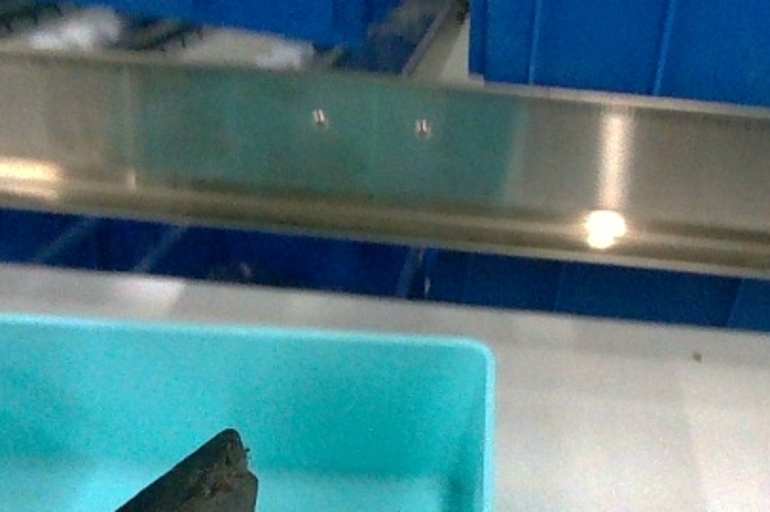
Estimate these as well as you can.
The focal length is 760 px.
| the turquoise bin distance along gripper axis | 216 mm |
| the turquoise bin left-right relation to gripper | left |
